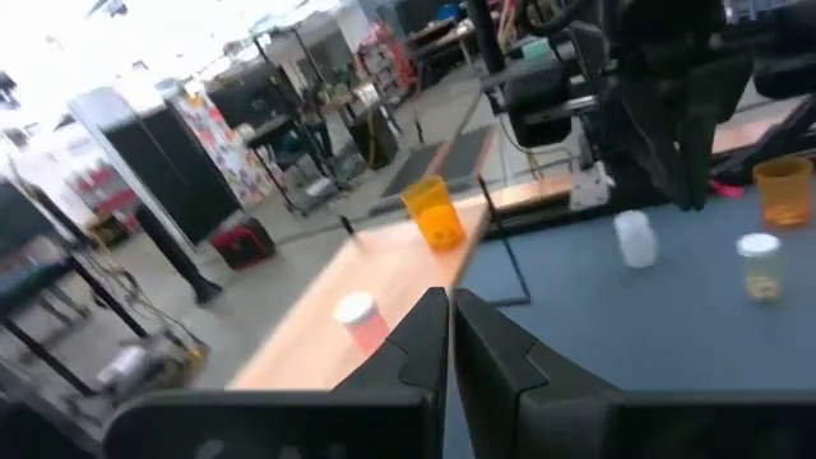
Q1. Okay, and how long is the white bottle at 635,235? No need to be exact.
A1. 68 mm

